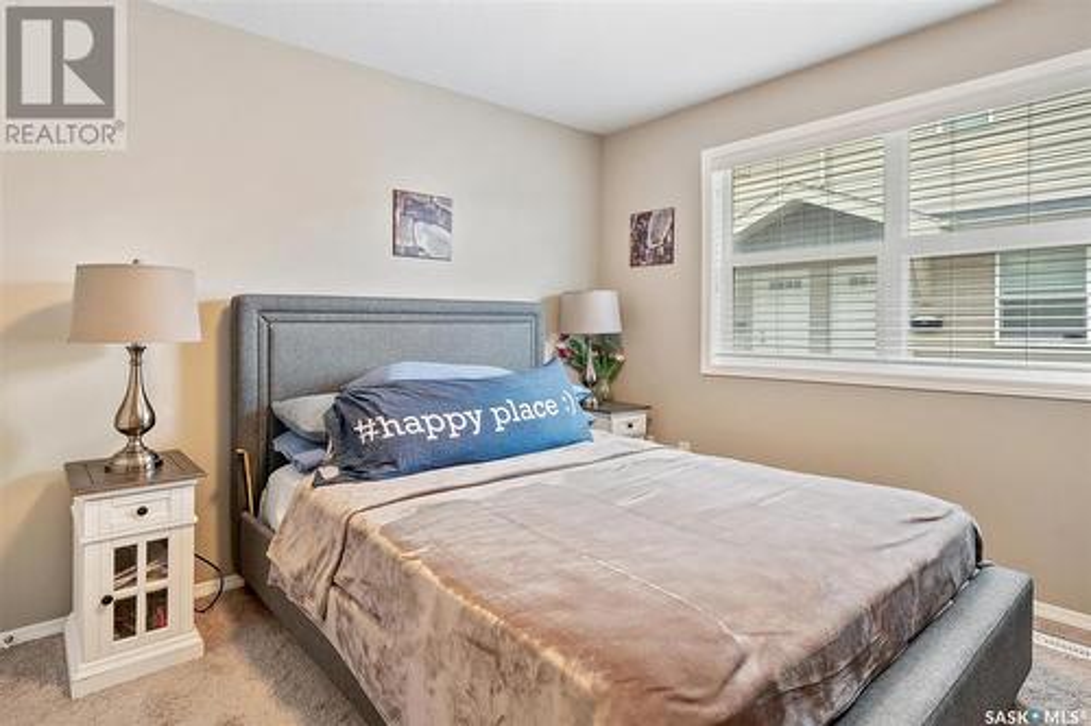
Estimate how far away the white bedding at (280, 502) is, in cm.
227.7
